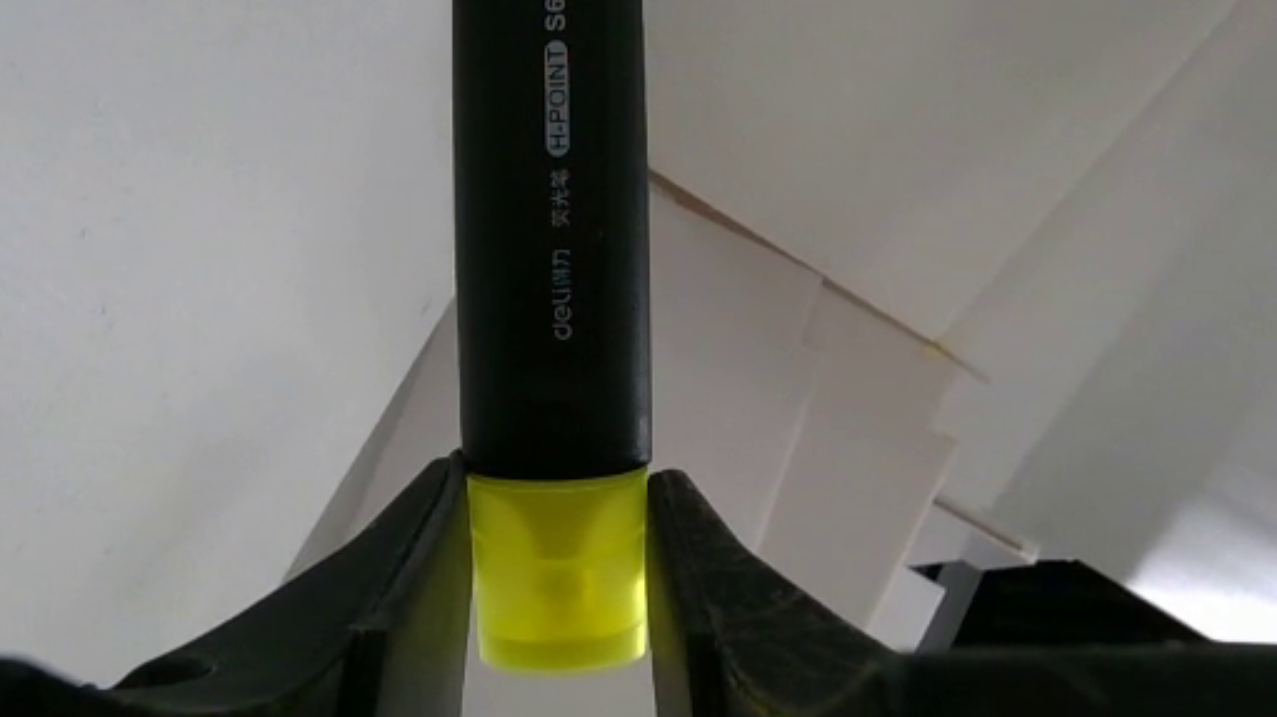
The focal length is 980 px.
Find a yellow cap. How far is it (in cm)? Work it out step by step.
Pixel: (561, 565)
Edges: (557, 483), (563, 670)
Apparent size = √((563 - 557)² + (670 - 483)²) = 187 px
Real size ≈ 2.7 cm
Distance from the camera = focal length · real size / apparent size = 980 · 2.7 / 187 = 14.1 cm
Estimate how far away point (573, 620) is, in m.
0.135
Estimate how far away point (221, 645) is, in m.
0.080
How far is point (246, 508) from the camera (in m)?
0.594
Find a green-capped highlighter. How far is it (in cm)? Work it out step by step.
Pixel: (551, 121)
Edges: (459, 296), (646, 293)
Apparent size = √((646 - 459)² + (296 - 293)²) = 187 px
Real size ≈ 2.5 cm
Distance from the camera = focal length · real size / apparent size = 980 · 2.5 / 187 = 13.1 cm
